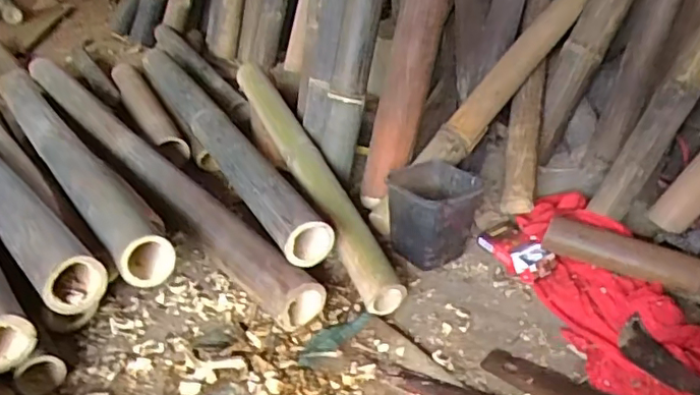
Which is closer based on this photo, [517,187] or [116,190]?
[116,190]

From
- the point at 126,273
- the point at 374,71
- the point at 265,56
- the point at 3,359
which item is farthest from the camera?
the point at 265,56

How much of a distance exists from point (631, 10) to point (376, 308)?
2.413ft

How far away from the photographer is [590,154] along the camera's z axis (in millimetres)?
1072

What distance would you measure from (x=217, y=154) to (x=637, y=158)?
66.1cm

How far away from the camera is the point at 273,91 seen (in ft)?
3.78

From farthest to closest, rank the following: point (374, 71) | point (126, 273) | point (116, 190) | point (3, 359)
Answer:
point (374, 71) > point (116, 190) > point (126, 273) > point (3, 359)

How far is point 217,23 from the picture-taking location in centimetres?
171.6

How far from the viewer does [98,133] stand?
113.2 cm

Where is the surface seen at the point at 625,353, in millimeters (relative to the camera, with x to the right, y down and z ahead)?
(322, 182, 708)

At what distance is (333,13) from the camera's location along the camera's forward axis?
1005 millimetres

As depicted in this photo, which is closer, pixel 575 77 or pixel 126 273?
pixel 126 273

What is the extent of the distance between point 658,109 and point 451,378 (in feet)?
1.59

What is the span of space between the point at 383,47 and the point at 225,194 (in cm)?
55.5

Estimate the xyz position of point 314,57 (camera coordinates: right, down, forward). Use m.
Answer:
(-0.063, -0.252, 1.091)

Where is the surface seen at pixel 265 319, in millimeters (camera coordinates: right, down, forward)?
(-113, 162, 807)

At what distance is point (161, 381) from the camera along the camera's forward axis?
2.408 ft

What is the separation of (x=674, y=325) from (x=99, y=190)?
0.78 metres

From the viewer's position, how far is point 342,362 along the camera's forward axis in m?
0.73

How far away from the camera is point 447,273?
0.88 metres

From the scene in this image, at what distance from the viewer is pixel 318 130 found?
1.04m

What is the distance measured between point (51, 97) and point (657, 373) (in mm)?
1235
